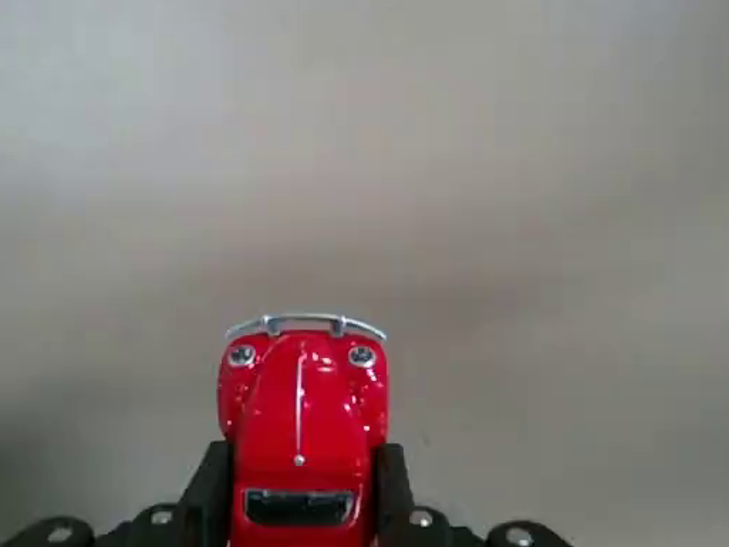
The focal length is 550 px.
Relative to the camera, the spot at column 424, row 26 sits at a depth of 303 millimetres.
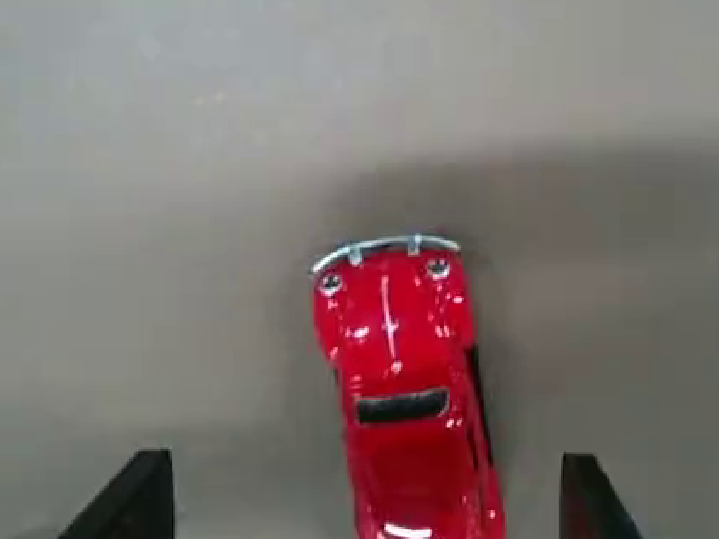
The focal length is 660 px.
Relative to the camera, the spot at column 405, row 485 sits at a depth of 191 millimetres.
